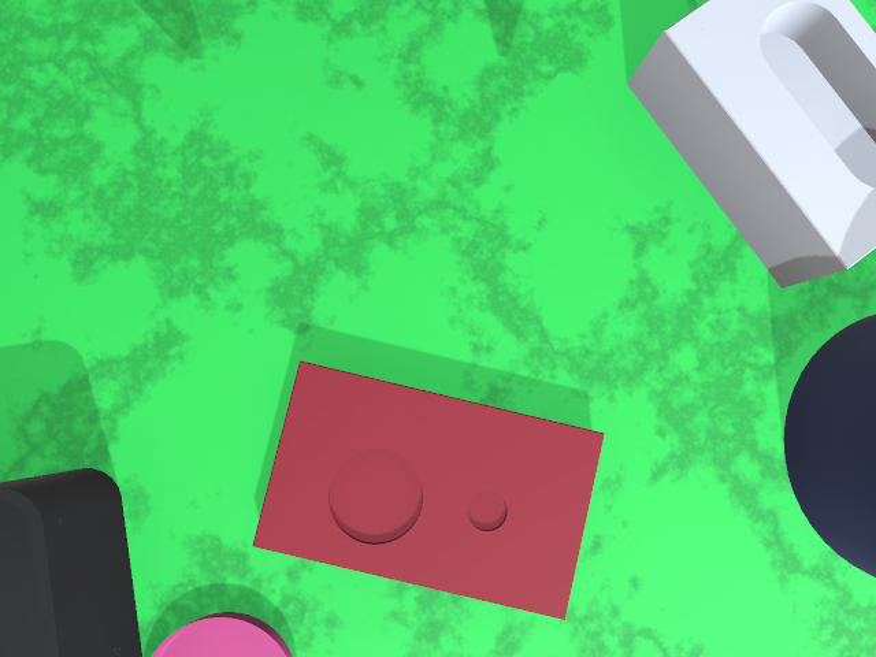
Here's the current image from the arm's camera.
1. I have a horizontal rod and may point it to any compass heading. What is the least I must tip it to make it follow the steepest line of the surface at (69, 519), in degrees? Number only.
90
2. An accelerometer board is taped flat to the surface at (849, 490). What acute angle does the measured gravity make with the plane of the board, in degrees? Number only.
3
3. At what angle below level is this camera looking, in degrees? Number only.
84
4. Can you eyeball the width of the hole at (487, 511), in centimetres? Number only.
1.4
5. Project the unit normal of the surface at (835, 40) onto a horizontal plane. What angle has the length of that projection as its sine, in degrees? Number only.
90
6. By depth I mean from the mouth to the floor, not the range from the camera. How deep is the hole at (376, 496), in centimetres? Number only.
0.4
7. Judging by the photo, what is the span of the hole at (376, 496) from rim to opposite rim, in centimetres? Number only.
3.4
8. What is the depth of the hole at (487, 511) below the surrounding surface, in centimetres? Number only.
0.3
